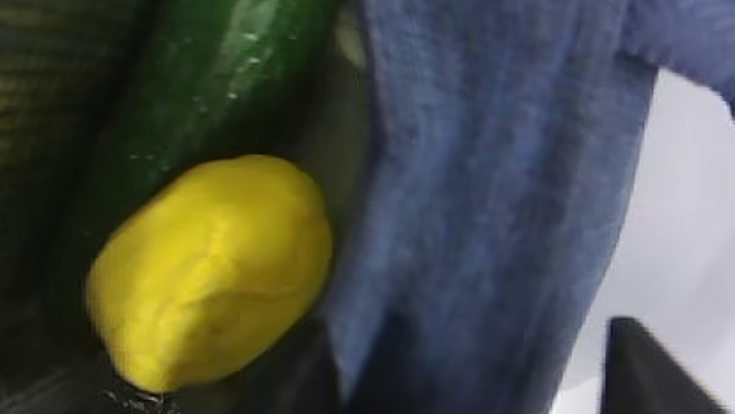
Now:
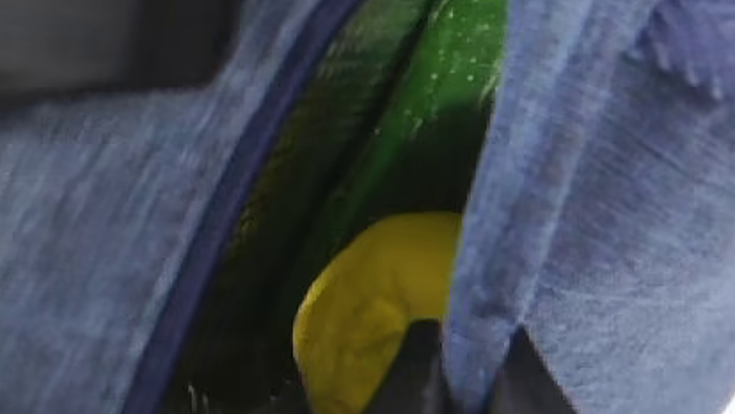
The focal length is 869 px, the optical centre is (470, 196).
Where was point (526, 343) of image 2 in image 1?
on the gripper
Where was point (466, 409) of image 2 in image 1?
on the gripper
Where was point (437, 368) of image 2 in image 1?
on the gripper
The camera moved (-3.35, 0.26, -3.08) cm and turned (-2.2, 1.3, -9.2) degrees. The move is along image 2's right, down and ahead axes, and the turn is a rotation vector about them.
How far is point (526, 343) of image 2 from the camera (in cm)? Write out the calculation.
In image 1: it moves with the camera, so can't triangulate
Depth ≈ 10.8 cm
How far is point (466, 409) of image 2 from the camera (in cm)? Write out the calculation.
In image 1: it moves with the camera, so can't triangulate
Depth ≈ 9.8 cm
